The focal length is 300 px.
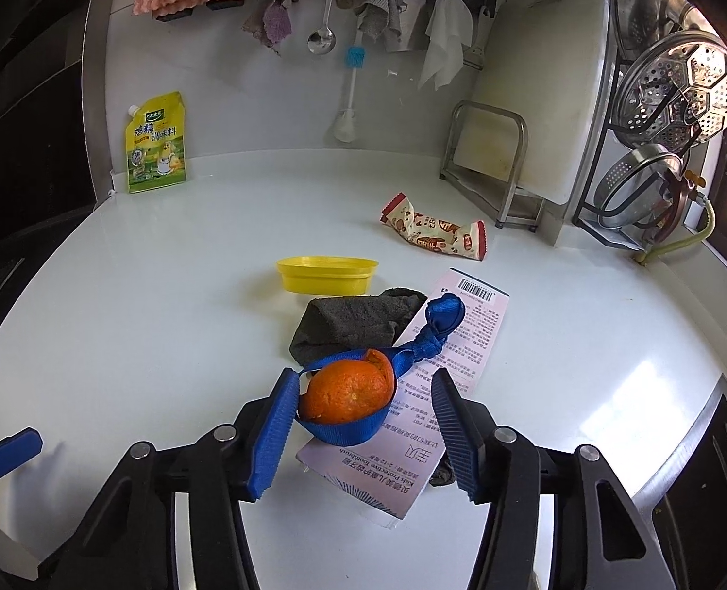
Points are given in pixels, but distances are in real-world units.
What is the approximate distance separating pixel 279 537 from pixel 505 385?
17.0 cm

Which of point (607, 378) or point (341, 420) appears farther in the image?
point (607, 378)

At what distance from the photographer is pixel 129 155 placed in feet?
1.240

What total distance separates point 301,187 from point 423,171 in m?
0.257

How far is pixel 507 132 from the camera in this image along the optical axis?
13.70 inches

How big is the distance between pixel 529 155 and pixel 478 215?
12.9 cm

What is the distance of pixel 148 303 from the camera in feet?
0.684

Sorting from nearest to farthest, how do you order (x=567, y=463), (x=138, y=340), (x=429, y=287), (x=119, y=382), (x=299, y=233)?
1. (x=567, y=463)
2. (x=119, y=382)
3. (x=138, y=340)
4. (x=429, y=287)
5. (x=299, y=233)

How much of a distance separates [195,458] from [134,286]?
24.2 cm

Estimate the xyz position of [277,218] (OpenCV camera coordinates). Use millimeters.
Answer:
(-104, -93, 342)

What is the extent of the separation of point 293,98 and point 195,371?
469mm

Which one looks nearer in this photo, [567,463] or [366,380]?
[567,463]

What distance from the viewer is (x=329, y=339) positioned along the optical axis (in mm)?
179

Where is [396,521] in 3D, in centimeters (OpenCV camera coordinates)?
(1.6, 10.9, 11.3)

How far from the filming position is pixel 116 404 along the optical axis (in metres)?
0.133

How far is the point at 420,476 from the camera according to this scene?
102 mm

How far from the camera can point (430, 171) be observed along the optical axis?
0.553 meters

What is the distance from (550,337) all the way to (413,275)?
141 millimetres

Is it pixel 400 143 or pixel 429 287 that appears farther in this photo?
pixel 400 143

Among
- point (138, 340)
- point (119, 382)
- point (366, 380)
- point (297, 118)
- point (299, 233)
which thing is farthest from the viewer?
point (297, 118)

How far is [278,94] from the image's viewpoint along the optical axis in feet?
1.365

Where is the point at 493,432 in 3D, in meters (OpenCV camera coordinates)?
(0.038, 0.039, 0.074)

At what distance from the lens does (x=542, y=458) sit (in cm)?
6.6
